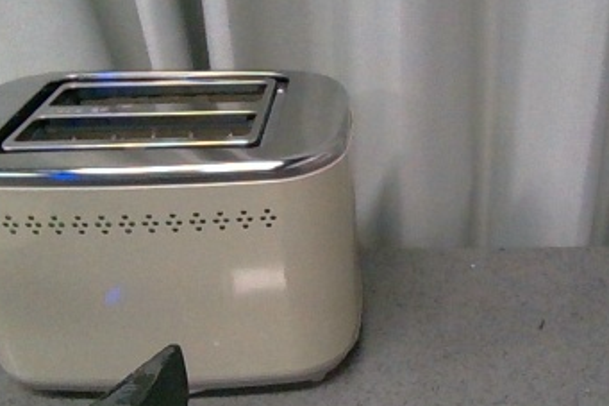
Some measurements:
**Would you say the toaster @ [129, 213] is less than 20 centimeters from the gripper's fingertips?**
No.

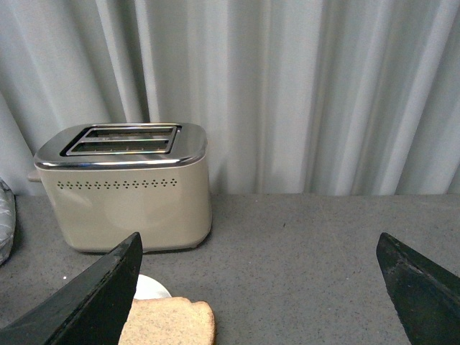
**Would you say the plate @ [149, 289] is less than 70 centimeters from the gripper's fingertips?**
Yes.

